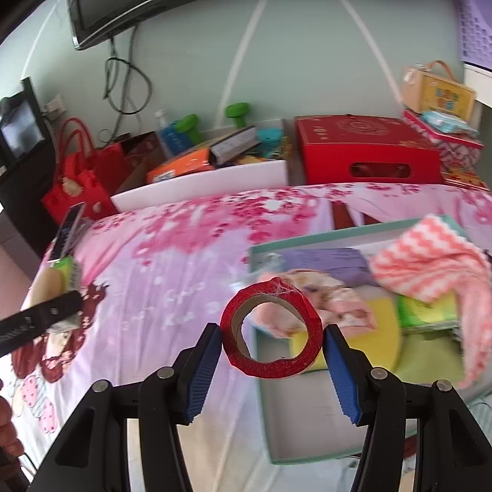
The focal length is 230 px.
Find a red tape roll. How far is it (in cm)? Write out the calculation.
Location: (276, 291)
Edges: (255, 284), (286, 377)
Apparent span = sqrt((286 - 255)**2 + (377 - 284)**2) = 98 px
Actual span ~ 5.4 cm
Depth = focal length * actual span / apparent span = 230 * 5.4 / 98 = 12.7 cm
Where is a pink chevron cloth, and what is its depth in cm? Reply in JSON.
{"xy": [430, 260], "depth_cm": 19.0}
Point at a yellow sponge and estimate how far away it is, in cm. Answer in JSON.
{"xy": [382, 344], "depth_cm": 17.6}
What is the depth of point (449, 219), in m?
0.260
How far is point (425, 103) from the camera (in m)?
0.404
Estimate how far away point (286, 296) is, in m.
0.124
